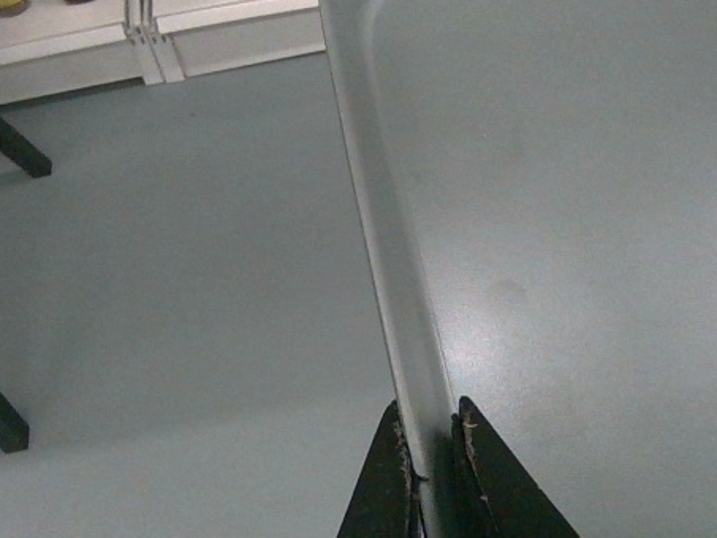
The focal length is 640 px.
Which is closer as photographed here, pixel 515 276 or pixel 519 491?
pixel 519 491

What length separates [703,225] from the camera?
114 millimetres

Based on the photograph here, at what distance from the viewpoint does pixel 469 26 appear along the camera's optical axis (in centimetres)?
13.7

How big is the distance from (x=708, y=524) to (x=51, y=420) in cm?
107.9

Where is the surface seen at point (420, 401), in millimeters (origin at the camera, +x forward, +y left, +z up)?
(91, -9, -19)

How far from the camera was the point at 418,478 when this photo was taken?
83mm

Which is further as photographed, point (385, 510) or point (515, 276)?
point (515, 276)

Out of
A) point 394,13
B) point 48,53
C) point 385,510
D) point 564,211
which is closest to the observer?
point 385,510

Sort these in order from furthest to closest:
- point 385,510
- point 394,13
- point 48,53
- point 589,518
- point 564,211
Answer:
point 48,53 > point 394,13 > point 564,211 > point 589,518 > point 385,510

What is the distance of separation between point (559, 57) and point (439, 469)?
9.0cm

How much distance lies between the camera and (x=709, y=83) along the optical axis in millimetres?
127

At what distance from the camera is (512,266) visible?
0.113 meters

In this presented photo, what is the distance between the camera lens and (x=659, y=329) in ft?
0.349

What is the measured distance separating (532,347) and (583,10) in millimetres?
78

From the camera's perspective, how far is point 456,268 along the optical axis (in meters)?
0.114

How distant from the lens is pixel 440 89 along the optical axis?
0.428 feet

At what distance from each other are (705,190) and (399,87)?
6.2 centimetres

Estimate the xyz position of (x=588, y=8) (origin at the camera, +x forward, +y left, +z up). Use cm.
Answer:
(13.8, -4.9, 5.6)

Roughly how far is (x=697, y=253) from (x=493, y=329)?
0.039 m

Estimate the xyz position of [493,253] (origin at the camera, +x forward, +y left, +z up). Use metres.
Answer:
(0.114, -0.024, 0.003)

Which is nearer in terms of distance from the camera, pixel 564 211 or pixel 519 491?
pixel 519 491

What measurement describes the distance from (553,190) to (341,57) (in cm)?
4.7

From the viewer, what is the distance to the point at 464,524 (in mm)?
82
